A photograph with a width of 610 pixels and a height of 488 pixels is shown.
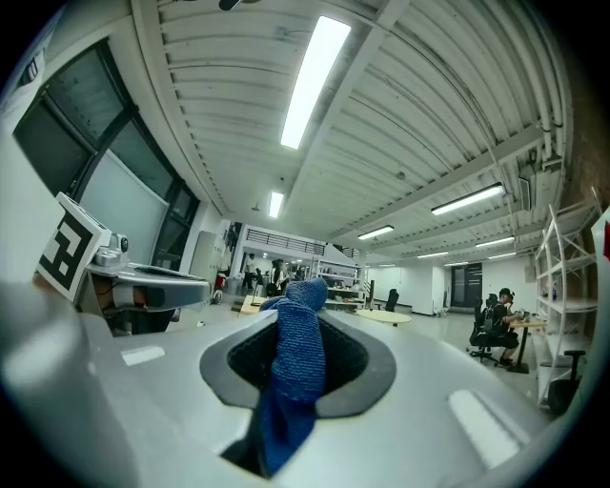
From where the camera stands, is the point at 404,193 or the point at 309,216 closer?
the point at 404,193

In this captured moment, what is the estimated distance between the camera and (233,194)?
3147 mm

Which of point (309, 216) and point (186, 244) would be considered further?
point (309, 216)

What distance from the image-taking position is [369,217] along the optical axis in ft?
10.36

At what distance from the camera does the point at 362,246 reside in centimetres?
491.4

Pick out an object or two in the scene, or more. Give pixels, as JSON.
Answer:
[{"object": "blue cloth", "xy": [294, 368]}]

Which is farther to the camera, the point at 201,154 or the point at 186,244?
the point at 186,244

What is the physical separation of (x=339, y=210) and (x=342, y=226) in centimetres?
103.4

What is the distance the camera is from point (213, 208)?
135.06 inches

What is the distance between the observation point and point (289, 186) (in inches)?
101.54

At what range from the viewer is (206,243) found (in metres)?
2.85

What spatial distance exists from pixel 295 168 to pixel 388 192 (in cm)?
162.2

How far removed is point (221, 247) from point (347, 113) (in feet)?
12.37

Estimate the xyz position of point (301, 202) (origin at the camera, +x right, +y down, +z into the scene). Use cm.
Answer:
(-4.4, -81.6, 312.2)

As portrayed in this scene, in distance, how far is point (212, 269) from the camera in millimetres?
3030

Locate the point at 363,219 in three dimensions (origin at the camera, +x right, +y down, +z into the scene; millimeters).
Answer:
(1483, -481, 3364)

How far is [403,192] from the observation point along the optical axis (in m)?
2.11

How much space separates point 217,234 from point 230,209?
1.33 metres
